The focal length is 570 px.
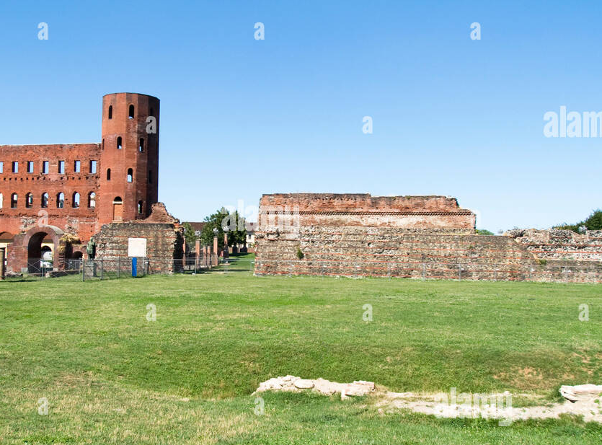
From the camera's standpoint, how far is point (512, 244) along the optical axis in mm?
40089

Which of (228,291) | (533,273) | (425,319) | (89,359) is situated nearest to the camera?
(89,359)

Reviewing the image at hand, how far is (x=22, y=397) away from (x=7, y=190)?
59.1 metres

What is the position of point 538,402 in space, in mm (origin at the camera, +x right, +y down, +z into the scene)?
(4379, 3342, 10702)

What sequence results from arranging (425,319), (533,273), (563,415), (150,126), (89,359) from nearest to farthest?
(563,415)
(89,359)
(425,319)
(533,273)
(150,126)

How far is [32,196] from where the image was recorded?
61136 millimetres

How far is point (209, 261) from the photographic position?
55303mm

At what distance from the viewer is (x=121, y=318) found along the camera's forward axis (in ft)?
59.8

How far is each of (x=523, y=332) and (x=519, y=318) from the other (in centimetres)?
278

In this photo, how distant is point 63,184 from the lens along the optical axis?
2394 inches

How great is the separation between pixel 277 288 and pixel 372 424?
1927cm

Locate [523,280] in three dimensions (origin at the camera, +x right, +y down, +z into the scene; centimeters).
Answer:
(1488, 394, 3937)

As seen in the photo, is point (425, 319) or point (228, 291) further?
point (228, 291)

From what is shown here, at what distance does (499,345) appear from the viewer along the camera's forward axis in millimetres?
14483

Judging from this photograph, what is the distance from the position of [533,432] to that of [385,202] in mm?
40585

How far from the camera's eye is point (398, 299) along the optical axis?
78.2 feet

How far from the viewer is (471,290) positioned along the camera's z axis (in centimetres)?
2925

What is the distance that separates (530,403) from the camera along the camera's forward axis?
10.6 metres

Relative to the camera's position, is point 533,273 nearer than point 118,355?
No

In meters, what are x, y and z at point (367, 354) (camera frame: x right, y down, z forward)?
(1.59, 3.21, 13.80)

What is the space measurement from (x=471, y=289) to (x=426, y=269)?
10728 millimetres

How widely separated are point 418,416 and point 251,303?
12736 millimetres

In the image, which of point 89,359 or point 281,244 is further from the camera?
point 281,244
